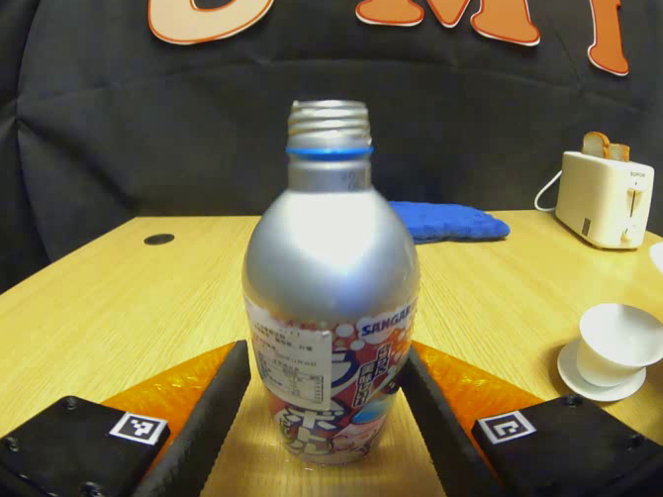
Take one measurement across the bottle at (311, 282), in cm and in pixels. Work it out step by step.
Real size ≈ 5.8 cm
Edges: (243, 282), (419, 282)
Size in pixels = 419 − 243 = 176 px
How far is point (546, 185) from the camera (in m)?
0.557
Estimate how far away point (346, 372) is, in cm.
9.6
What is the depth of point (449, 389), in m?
0.098
